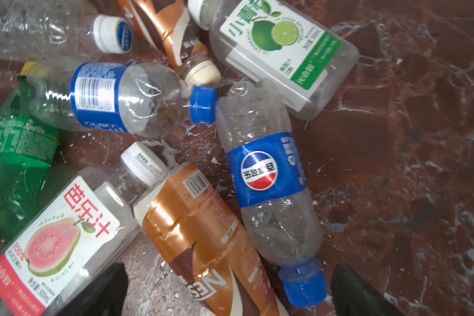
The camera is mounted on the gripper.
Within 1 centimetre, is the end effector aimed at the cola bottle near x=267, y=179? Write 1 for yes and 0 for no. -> 0
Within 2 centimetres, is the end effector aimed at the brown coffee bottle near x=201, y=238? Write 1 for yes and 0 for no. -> 0
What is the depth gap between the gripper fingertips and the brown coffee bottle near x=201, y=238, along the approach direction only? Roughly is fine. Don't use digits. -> five centimetres
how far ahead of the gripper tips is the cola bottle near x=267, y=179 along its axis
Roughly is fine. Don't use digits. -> seven centimetres
